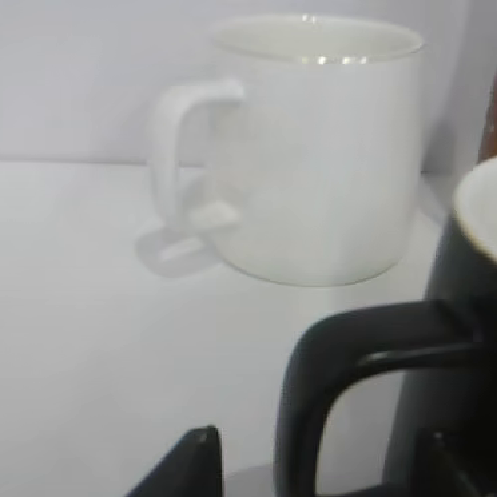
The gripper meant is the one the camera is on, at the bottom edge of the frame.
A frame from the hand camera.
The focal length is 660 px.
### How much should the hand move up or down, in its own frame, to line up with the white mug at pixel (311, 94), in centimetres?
6.1 centimetres up

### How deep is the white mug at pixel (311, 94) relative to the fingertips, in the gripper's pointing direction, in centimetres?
about 13.3 centimetres

